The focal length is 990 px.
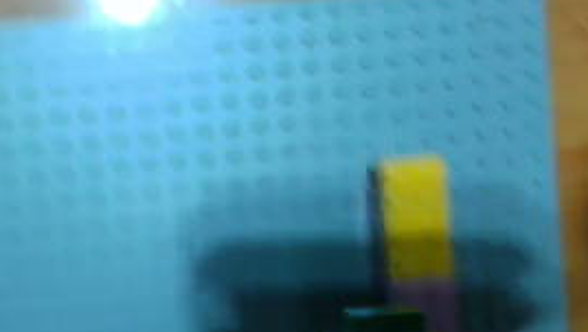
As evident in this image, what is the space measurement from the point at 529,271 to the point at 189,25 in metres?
0.120

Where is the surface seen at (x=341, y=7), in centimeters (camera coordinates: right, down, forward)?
(1.3, -4.5, 27.9)

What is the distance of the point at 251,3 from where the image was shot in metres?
0.278

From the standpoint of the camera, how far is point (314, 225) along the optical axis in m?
0.283

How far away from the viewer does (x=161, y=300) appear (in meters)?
0.277

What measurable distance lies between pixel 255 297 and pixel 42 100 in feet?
0.267

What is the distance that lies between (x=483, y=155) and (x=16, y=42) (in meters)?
0.135

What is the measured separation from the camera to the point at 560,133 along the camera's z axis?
292 mm

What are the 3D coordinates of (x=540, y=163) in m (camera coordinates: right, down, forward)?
(0.070, -0.001, 0.290)

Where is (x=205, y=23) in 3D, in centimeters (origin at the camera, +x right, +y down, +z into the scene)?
(-2.5, -4.0, 27.7)

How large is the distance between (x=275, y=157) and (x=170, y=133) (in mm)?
31

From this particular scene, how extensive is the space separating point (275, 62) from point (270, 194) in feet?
0.122

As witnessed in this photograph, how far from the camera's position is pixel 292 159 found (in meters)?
0.281

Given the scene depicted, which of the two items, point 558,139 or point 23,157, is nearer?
point 23,157

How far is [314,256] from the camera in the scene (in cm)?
28.3

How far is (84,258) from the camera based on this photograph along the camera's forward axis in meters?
0.275

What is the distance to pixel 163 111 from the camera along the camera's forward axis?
276 millimetres

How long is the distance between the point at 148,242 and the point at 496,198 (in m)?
0.100

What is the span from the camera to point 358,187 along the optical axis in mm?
284
